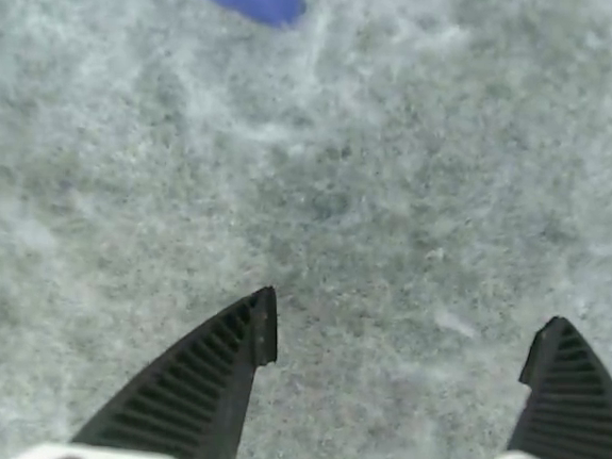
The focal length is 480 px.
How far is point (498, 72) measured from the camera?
0.125 meters

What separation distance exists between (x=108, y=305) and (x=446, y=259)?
93 mm

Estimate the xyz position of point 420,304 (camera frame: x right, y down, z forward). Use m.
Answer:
(0.032, 0.021, 0.137)

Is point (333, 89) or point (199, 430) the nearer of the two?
point (199, 430)

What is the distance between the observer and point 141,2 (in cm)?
11.5

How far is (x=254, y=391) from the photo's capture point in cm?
13.8

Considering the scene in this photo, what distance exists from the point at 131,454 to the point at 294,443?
0.077m

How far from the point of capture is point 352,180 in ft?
0.419

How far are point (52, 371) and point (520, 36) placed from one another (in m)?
0.152

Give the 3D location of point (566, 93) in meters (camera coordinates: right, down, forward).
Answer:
(0.068, -0.035, 0.127)

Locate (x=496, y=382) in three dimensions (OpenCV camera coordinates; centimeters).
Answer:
(5.5, 4.5, 14.3)

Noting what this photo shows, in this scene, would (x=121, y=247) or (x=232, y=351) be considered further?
(x=121, y=247)

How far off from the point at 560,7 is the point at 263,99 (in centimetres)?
7.7

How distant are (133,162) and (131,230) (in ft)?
0.058

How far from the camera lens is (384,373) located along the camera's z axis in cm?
14.0

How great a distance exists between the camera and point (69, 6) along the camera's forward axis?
115 millimetres

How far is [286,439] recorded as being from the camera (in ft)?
0.467

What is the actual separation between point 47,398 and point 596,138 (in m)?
0.166

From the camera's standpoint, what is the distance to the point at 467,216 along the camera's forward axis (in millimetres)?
132

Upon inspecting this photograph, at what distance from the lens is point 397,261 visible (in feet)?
0.438

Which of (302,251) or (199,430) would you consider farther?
(302,251)
